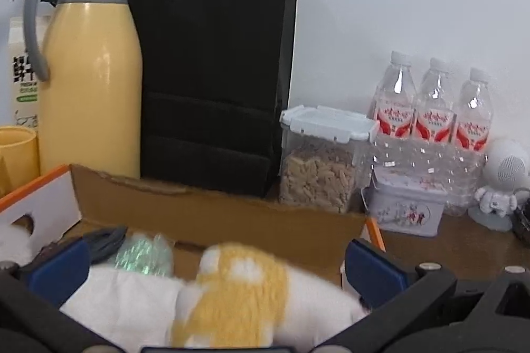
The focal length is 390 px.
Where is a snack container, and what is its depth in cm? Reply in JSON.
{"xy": [328, 144], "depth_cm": 47.9}
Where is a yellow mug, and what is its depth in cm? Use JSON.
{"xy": [5, 154], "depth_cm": 44.0}
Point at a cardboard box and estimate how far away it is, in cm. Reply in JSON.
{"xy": [69, 201], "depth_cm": 41.4}
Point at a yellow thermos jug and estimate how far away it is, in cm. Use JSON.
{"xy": [87, 66], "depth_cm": 43.0}
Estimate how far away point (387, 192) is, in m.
0.470
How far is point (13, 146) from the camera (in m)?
0.447
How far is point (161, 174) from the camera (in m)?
0.590
